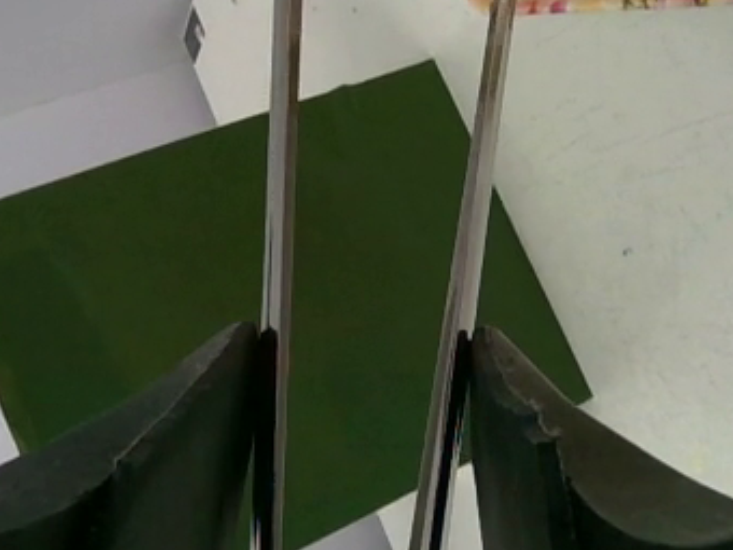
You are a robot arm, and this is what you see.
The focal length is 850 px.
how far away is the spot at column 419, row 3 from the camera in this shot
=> Around 0.464 meters
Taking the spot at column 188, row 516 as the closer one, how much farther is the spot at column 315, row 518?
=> Around 0.306 meters
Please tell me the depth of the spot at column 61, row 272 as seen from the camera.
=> Around 0.390 meters
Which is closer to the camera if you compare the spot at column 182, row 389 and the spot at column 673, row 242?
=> The spot at column 182, row 389
